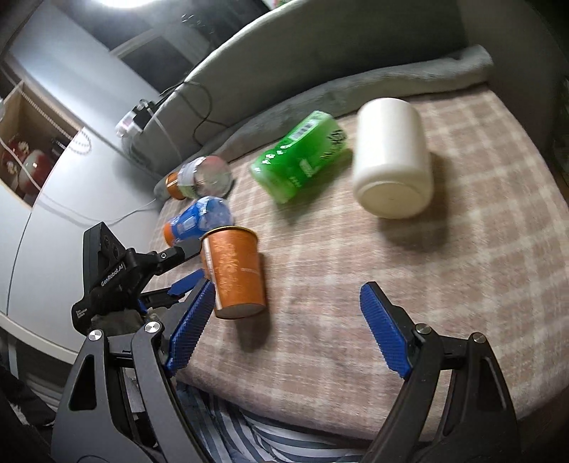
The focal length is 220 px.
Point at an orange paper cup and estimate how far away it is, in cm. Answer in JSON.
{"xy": [230, 254], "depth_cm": 21.2}
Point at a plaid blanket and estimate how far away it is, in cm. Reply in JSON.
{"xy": [283, 355], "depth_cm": 18.4}
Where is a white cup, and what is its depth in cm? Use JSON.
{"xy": [392, 177], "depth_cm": 14.1}
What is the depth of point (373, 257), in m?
0.183
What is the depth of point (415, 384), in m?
0.045
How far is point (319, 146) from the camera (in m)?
0.240
